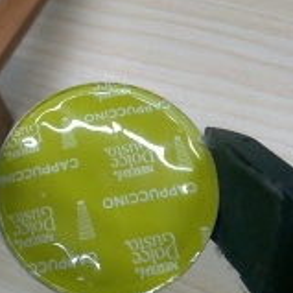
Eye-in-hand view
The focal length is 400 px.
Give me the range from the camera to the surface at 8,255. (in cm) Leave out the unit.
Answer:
18.1
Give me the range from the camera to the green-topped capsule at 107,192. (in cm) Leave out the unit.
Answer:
8.8
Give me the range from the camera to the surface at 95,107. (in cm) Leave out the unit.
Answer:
9.1
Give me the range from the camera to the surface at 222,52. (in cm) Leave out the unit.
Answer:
22.9
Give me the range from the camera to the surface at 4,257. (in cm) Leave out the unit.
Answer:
18.0
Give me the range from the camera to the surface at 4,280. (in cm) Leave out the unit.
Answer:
17.7
